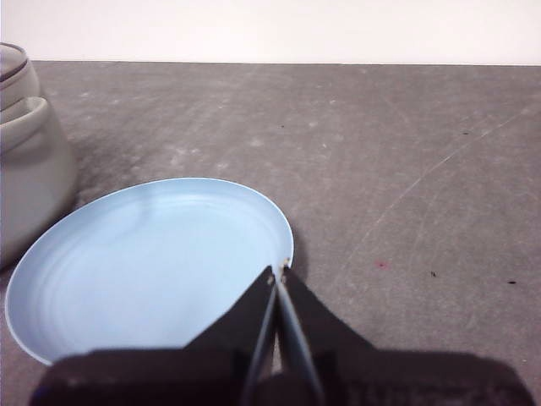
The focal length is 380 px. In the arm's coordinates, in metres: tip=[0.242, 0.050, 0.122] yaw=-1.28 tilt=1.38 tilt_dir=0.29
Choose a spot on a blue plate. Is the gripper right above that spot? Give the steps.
Blue plate: pixel (139, 270)
Going straight down, the gripper lands: below the picture
Error right in the picture ≈ -0.107 m
Error up in the picture ≈ 0.126 m
Picture right, in the arm's axes = (cos(yaw), sin(yaw)) = (cos(-1.28), sin(-1.28)) = (0.287, -0.958)
Picture up, in the arm's axes = (-sin(yaw), cos(yaw)) = (0.958, 0.287)
Move = error right * picture right + error up * picture up = -0.107 * (0.287, -0.958) + 0.126 * (0.958, 0.287) = (0.090, 0.139) m
Goal = tip + move = (0.242, 0.050) + (0.090, 0.139) = (0.332, 0.189) m
Length of the move = sqrt(0.090^2 + 0.139^2) = 0.166 m
Lined up (within 0.02 m)? 0.166 >= 0.02, so no
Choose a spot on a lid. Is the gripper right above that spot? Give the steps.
Lid: pixel (13, 55)
Going straight down, the gripper lands: below the picture
Error right in the picture ≈ -0.228 m
Error up in the picture ≈ 0.250 m
Picture right, in the arm's axes = (cos(yaw), sin(yaw)) = (cos(-1.28), sin(-1.28)) = (0.287, -0.958)
Picture up, in the arm's axes = (-sin(yaw), cos(yaw)) = (0.958, 0.287)
Move = error right * picture right + error up * picture up = -0.228 * (0.287, -0.958) + 0.250 * (0.958, 0.287) = (0.174, 0.290) m
Goal = tip + move = (0.242, 0.050) + (0.174, 0.290) = (0.416, 0.340) m
Length of the move = sqrt(0.174^2 + 0.290^2) = 0.338 m
Lined up (within 0.02 m)? 0.338 >= 0.02, so no
